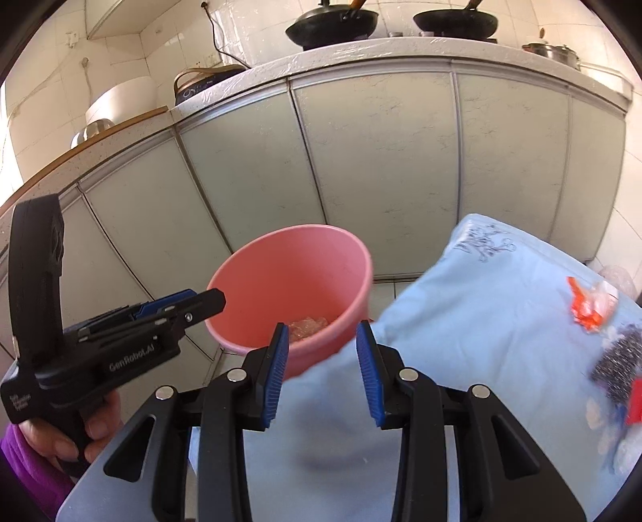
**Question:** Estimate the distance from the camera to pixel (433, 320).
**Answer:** Pixel (433, 320) sits about 21.4 centimetres away.

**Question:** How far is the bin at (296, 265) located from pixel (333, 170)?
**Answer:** Estimated: 32.8 centimetres.

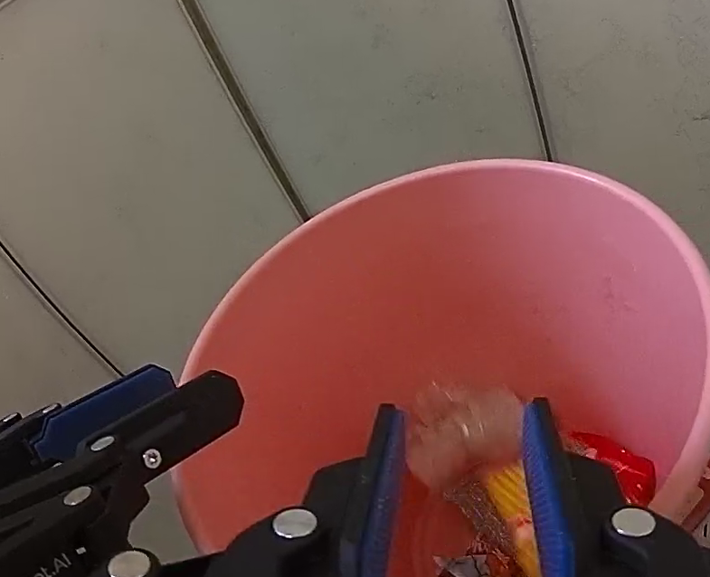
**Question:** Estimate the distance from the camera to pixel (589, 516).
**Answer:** Pixel (589, 516) sits about 8.0 centimetres away.

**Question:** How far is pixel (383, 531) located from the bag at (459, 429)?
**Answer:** Estimated: 28.2 centimetres.

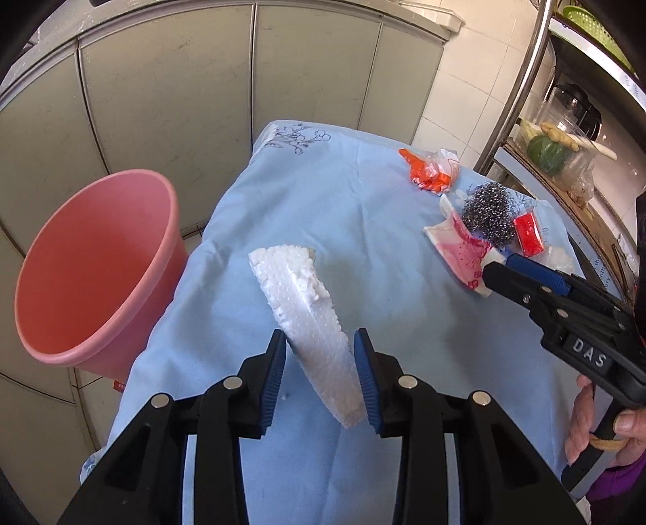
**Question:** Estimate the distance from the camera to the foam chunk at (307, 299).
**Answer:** The foam chunk at (307, 299) sits about 12.4 centimetres away.

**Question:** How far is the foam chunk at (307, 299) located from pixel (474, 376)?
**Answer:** Estimated: 13.6 centimetres.

